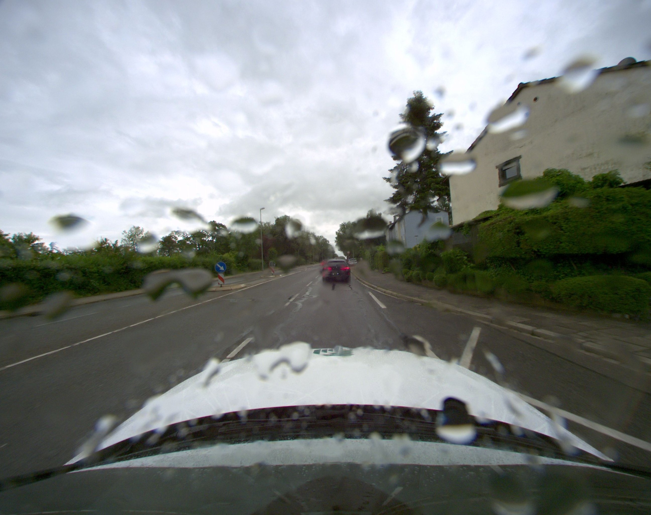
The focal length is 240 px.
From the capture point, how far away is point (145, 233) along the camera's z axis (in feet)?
190

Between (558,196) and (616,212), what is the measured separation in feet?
6.52

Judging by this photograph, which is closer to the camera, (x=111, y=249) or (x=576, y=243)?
(x=576, y=243)

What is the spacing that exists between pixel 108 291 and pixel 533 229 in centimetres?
2059

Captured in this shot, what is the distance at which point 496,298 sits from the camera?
7576mm

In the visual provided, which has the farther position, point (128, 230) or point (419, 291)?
point (128, 230)

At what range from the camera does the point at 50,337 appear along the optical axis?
17.3 feet

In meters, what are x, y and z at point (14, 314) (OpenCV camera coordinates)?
(-11.41, 2.10, 8.80)

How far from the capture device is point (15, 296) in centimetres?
1036

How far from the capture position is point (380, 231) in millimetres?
54802

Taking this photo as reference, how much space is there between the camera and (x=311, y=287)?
1328 cm

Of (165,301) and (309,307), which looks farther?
(165,301)

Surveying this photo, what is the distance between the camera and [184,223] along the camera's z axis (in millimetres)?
77516

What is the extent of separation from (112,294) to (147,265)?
3541mm

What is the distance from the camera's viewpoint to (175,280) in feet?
67.2

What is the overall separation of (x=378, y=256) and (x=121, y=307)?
61.9ft

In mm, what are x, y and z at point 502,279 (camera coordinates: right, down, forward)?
(5381, 729, 7584)

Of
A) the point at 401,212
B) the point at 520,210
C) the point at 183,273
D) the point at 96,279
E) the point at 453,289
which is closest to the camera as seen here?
the point at 520,210

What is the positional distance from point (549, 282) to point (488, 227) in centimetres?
217

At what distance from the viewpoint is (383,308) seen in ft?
23.5

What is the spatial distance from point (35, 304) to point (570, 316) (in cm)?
1903

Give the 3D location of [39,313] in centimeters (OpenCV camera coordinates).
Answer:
(-1109, 217, 928)

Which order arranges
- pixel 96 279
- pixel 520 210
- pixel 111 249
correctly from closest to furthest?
pixel 520 210 < pixel 96 279 < pixel 111 249
